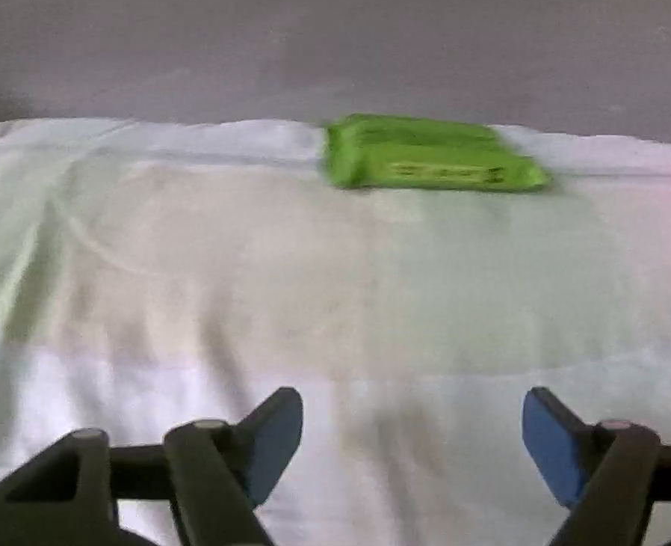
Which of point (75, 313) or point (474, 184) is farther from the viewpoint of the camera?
point (474, 184)

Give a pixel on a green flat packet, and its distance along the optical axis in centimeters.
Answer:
[435, 155], 28.5 centimeters

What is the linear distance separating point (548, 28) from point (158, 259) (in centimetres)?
31.2

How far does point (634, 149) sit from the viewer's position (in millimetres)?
377

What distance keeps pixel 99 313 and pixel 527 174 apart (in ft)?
0.752

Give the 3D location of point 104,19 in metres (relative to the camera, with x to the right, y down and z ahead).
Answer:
(-0.172, -0.180, 0.349)

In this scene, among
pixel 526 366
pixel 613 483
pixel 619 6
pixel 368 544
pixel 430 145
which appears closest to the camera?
pixel 613 483

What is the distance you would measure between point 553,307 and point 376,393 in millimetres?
95

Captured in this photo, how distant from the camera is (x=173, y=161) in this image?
0.306 metres

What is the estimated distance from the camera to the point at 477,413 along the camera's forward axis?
0.186 meters

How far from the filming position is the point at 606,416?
0.602 feet

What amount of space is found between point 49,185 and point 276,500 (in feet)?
0.694

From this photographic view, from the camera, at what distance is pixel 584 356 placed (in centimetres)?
20.8

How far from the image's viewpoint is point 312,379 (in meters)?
0.195

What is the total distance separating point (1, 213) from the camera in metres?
0.250

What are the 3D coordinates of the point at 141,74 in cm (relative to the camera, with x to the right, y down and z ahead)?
(-14.6, -14.4, 37.6)

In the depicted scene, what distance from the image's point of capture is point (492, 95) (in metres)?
0.389

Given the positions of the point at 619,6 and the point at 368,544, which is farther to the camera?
the point at 619,6
